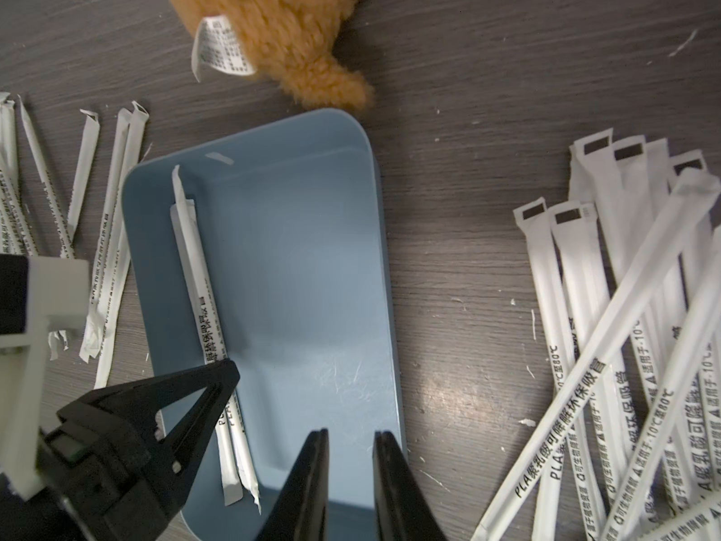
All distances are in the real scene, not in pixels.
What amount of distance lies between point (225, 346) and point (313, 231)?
0.118 metres

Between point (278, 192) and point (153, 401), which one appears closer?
point (153, 401)

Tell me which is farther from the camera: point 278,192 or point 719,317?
point 278,192

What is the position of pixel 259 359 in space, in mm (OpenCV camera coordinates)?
(-79, 65, 236)

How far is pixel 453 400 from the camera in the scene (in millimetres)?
193

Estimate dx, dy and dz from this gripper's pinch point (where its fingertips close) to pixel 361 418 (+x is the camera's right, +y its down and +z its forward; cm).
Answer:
(0.0, 4.6, 11.8)

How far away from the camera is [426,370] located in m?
0.197

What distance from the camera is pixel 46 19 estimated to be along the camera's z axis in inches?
11.11

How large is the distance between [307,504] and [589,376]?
6.33 inches

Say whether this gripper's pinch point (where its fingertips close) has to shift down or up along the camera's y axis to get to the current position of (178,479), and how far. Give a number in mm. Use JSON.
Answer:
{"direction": "down", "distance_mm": 52}

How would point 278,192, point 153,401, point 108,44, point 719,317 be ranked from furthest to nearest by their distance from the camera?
point 108,44
point 278,192
point 153,401
point 719,317

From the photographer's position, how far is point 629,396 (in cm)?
15.5

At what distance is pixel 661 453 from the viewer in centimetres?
15.1

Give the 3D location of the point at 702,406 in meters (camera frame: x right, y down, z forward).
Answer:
(0.165, 0.061, 0.146)

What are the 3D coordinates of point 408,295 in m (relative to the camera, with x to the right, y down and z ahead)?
(0.031, 0.015, 0.193)

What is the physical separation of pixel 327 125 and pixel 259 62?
0.041 meters

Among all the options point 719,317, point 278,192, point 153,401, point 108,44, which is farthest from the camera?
point 108,44

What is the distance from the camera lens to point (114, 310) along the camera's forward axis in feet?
0.987

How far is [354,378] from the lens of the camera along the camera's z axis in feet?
0.691

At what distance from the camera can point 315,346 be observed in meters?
0.218

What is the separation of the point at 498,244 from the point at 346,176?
0.325 feet

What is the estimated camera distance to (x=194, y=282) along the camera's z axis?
0.764ft

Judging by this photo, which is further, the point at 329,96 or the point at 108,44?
the point at 108,44

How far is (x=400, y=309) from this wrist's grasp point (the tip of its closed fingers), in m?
0.108

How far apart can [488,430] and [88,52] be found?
42.9 cm

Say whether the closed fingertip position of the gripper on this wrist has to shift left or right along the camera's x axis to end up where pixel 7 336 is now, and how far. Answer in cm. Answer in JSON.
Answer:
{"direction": "left", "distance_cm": 13.8}
